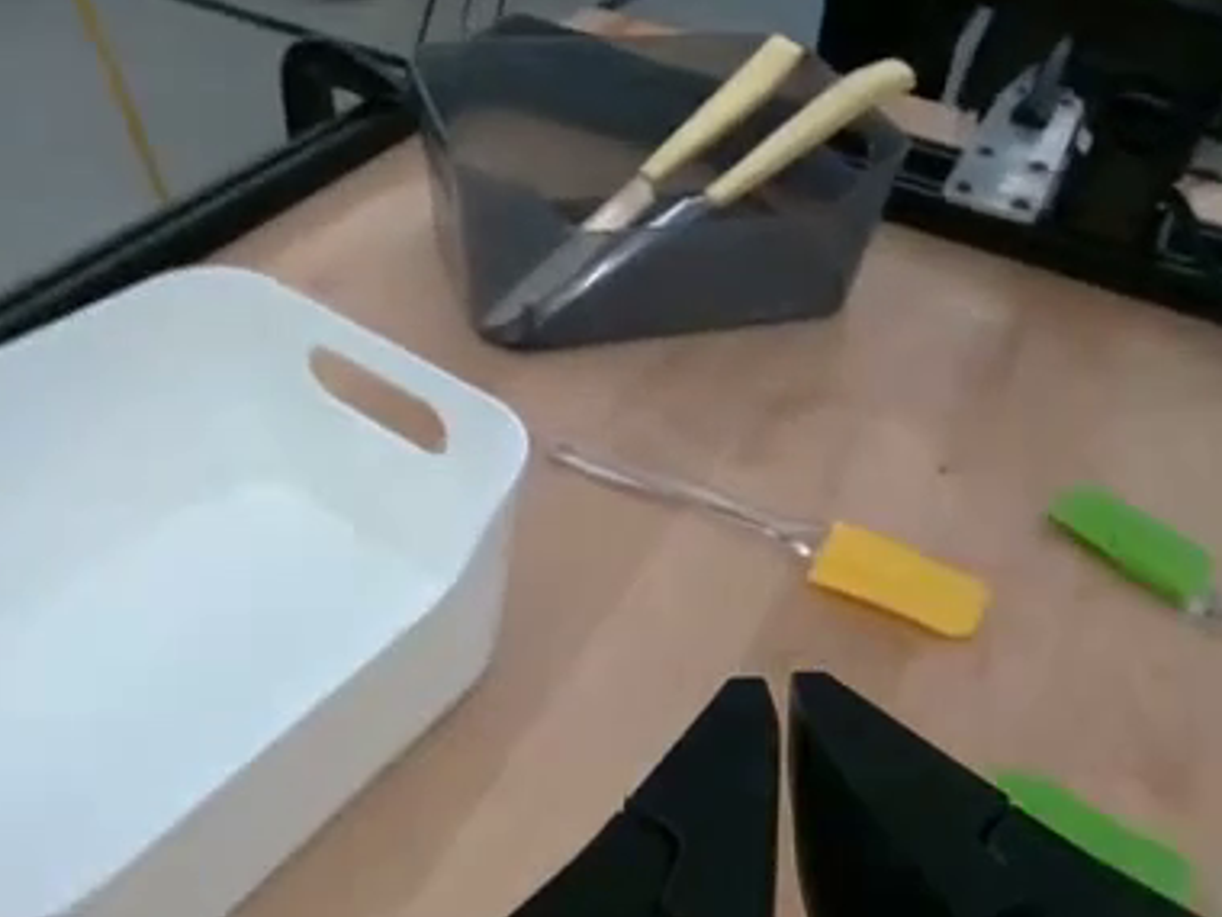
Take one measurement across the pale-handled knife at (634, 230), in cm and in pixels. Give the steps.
Physical span ≈ 22.3 cm
Endpoints: (486, 322), (902, 65)
Span in the image = √((902 − 486)² + (322 − 65)²) = 489 px
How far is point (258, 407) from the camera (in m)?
0.337
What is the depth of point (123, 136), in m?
2.307
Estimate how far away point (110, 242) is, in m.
0.436
